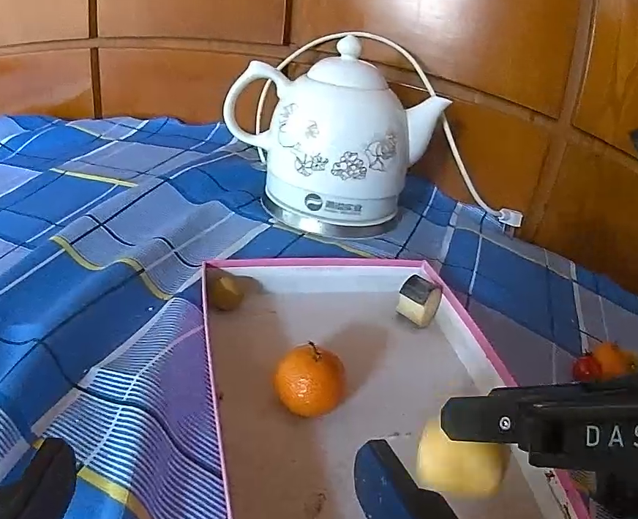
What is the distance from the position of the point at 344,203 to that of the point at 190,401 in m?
0.264

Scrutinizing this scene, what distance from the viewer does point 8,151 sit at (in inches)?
22.85

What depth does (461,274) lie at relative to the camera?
43.0 centimetres

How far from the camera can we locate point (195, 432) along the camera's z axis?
0.740 feet

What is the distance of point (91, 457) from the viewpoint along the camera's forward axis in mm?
198

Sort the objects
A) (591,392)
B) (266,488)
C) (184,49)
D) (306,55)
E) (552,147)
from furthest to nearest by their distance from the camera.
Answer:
(184,49) > (306,55) > (552,147) > (266,488) > (591,392)

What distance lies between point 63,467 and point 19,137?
72.9cm

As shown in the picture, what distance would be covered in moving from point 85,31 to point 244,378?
2.464 ft

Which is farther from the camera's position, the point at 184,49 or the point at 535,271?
the point at 184,49

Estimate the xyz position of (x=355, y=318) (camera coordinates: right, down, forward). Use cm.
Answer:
(2.8, 4.4, 34.0)

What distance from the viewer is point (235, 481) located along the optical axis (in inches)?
8.02

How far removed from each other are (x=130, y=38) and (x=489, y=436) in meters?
0.777

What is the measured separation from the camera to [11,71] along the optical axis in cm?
78.2

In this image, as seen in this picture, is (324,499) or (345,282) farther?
(345,282)

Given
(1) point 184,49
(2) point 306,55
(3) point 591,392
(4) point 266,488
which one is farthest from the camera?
(1) point 184,49

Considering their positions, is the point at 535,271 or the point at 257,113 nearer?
the point at 535,271

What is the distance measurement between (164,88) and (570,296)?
0.673m

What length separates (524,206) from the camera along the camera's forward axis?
1.877 feet

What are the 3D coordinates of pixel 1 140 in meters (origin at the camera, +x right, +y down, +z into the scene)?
(-0.515, -0.225, 0.604)

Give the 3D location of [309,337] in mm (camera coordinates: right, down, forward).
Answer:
(-6, 54, 312)

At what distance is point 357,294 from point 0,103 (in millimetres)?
995

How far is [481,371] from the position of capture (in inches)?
11.64

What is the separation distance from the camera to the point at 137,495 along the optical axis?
0.172 meters
